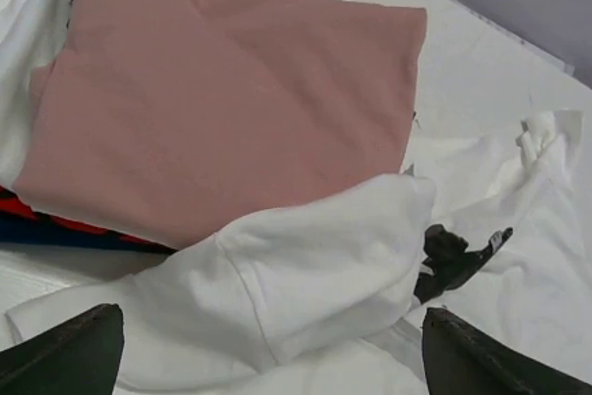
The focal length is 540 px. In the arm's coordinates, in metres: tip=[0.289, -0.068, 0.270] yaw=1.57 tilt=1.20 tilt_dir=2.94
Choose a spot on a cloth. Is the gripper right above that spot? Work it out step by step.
Cloth: at (297, 78)
Going straight down, the gripper lands at: (119, 369)
Offset right in the picture ≈ 0.079 m
Offset up in the picture ≈ 0.182 m
Picture right, in the arm's axes = (cos(yaw), sin(yaw)) = (cos(1.57), sin(1.57)) = (0.001, 1.000)
Picture up, in the arm's axes = (-sin(yaw), cos(yaw)) = (-1.000, 0.001)
Move = offset right · picture right + offset up · picture up = 0.079 · (0.001, 1.000) + 0.182 · (-1.000, 0.001) = (-0.182, 0.079) m
Target = tip + move = (0.289, -0.068) + (-0.182, 0.079) = (0.107, 0.011) m
Distance to move = √((-0.182)² + 0.079²) = 0.198 m
Lined up (within 0.02 m)? 0.198 ≥ 0.02, so no
